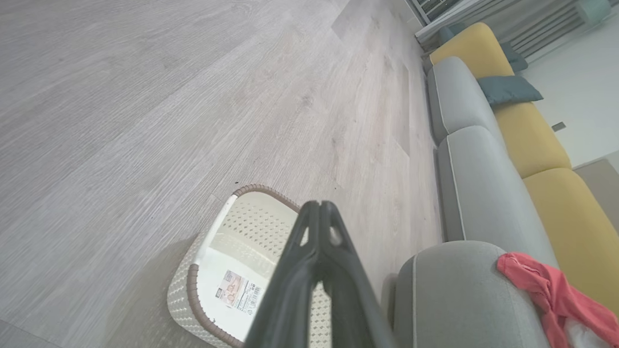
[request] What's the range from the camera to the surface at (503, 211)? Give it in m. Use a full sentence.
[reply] Relative to the camera, the surface at (503, 211) sits at a depth of 1.173 metres.
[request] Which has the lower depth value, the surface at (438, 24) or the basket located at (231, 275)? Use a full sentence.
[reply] Comparing the surface at (438, 24) with the basket located at (231, 275), the nearer to the camera is the basket located at (231, 275).
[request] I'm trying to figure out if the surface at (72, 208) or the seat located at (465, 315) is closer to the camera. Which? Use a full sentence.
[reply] Between the surface at (72, 208) and the seat located at (465, 315), the one closer to the camera is the surface at (72, 208).
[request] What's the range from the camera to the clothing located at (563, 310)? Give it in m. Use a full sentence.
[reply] The z-distance from the camera to the clothing located at (563, 310) is 0.541 metres.
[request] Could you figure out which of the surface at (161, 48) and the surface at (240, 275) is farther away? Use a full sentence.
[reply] Between the surface at (161, 48) and the surface at (240, 275), the object deeper in the scene is the surface at (161, 48).
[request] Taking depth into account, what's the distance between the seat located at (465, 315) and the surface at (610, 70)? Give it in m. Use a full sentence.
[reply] distance from the seat located at (465, 315) to the surface at (610, 70) is roughly 3.130 metres
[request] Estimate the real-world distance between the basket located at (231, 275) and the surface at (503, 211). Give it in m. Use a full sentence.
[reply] The estimated distance from the surface at (503, 211) to the basket located at (231, 275) is 1.197 metres.
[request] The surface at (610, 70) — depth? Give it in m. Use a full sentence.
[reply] The depth of the surface at (610, 70) is 2.224 metres.
